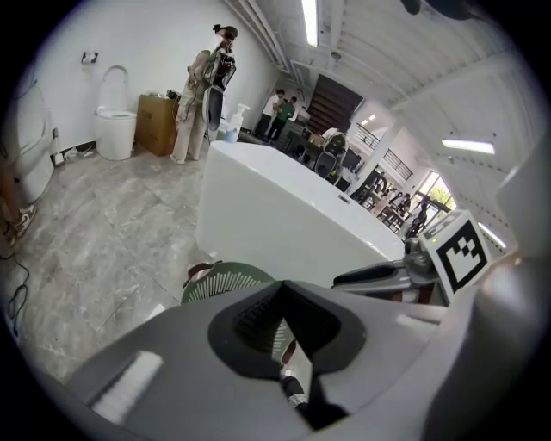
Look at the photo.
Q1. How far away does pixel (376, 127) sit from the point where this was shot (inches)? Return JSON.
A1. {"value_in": 126.4}

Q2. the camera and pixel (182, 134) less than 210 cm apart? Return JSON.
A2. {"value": true}

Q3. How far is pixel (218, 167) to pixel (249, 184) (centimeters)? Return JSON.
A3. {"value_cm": 13.6}

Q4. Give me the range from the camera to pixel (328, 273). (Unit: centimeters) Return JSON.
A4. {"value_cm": 47.9}

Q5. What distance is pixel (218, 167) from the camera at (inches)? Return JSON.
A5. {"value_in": 16.4}

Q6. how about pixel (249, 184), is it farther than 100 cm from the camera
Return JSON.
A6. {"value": false}

